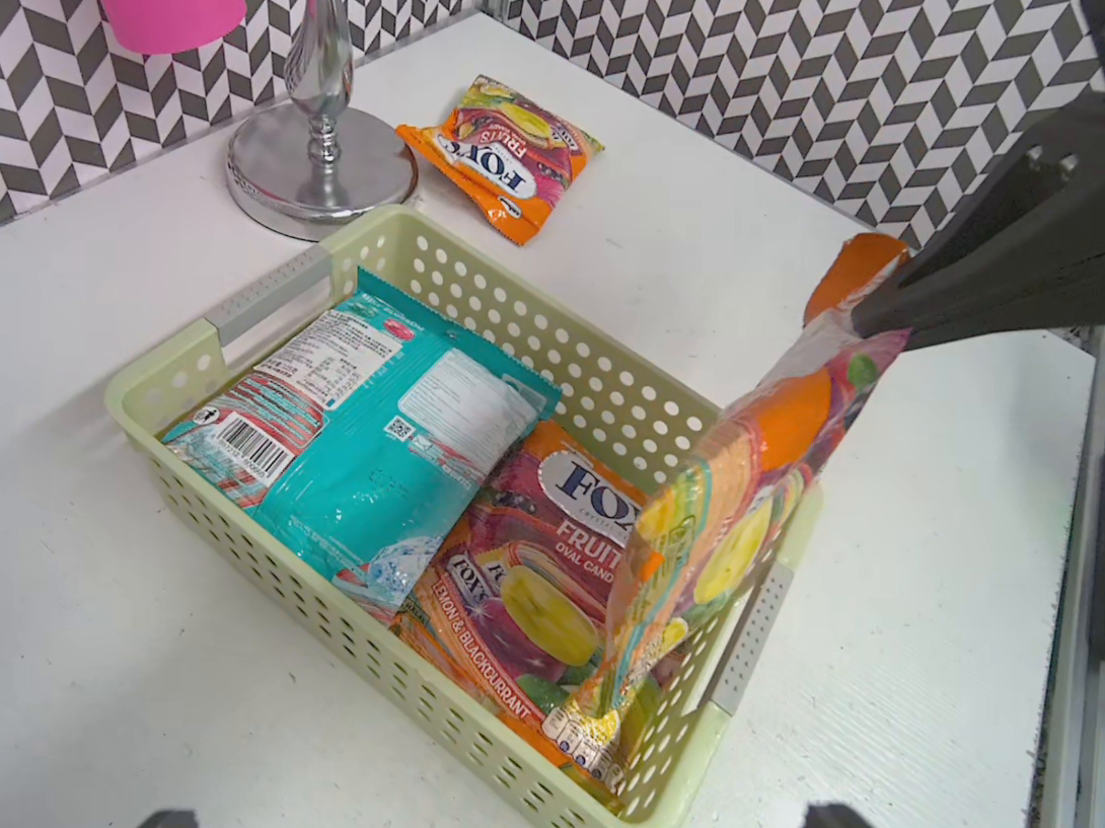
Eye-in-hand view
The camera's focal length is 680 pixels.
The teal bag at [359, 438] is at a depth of 34.5 centimeters.
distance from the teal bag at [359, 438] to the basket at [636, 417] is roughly 16.7 centimeters
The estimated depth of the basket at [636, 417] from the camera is 40.6 centimeters.
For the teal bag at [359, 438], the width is 12.6 centimeters.
